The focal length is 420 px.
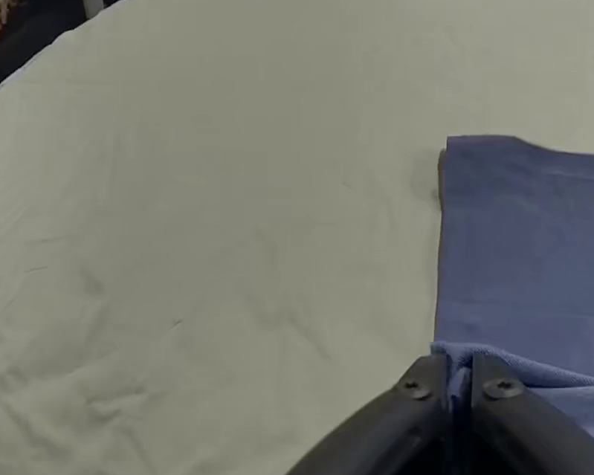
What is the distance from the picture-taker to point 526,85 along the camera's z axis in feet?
1.27

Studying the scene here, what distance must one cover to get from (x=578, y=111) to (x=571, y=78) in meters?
0.08

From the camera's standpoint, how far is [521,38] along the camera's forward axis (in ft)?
1.54

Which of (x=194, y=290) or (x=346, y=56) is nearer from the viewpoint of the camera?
(x=194, y=290)

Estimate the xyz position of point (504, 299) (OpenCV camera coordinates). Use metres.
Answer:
(0.123, 0.041, 0.234)

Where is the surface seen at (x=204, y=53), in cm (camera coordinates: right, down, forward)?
(-14.2, -24.0, 54.9)

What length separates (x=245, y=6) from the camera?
0.68m

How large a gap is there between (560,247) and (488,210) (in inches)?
2.29

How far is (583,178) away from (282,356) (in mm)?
262

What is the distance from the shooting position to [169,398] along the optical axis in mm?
239

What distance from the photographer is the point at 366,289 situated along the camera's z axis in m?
0.26

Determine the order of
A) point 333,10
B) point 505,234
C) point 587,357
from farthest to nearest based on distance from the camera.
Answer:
point 333,10 > point 505,234 > point 587,357

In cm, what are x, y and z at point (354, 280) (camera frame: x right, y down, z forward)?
(3.6, 2.7, 26.7)

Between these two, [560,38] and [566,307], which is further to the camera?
[560,38]

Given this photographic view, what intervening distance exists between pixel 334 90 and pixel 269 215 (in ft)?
0.61

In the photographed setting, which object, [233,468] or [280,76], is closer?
[233,468]

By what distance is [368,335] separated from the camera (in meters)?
0.24

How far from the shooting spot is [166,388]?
24.3 centimetres

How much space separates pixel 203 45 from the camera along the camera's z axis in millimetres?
571

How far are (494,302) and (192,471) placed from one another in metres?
0.20

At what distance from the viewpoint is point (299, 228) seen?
306mm

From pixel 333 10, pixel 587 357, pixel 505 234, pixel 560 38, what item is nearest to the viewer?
pixel 587 357

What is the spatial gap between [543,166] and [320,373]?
0.23m
